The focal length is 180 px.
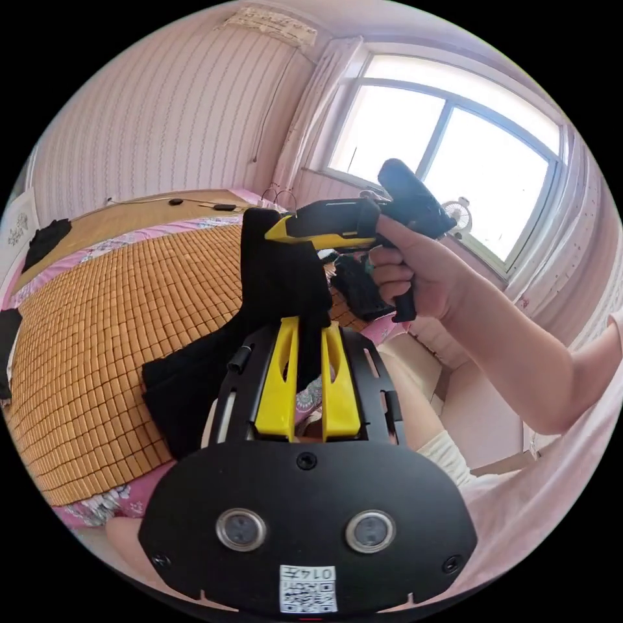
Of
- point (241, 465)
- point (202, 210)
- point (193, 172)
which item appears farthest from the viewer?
point (193, 172)

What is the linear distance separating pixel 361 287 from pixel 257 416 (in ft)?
2.097

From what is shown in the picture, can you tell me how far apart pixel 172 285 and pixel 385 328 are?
79.8 centimetres

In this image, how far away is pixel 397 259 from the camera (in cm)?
15.2

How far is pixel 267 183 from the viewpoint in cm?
190.5

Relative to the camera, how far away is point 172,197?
108.4cm

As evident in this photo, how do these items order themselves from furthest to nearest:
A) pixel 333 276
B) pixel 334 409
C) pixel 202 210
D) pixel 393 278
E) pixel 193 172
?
pixel 193 172
pixel 202 210
pixel 333 276
pixel 393 278
pixel 334 409

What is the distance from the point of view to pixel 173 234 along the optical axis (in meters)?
0.693

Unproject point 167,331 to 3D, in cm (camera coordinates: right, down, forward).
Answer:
(-38.0, 3.4, 38.2)

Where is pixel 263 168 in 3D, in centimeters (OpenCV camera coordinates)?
(-60.6, -180.8, 172.2)

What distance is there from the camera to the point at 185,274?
54.0 cm

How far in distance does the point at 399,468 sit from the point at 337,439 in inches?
1.01

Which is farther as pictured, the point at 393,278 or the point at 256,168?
the point at 256,168

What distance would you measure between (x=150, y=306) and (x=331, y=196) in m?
1.916

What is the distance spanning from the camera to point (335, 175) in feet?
5.592

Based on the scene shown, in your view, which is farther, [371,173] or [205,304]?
[371,173]

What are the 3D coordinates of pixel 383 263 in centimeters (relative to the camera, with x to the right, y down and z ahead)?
(6.6, -5.2, 16.2)

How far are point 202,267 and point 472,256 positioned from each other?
1.898 metres

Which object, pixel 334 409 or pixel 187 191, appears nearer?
pixel 334 409

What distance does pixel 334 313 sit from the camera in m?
0.637

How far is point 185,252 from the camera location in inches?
24.58

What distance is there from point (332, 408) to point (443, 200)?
1.883 metres

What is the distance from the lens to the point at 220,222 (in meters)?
0.919
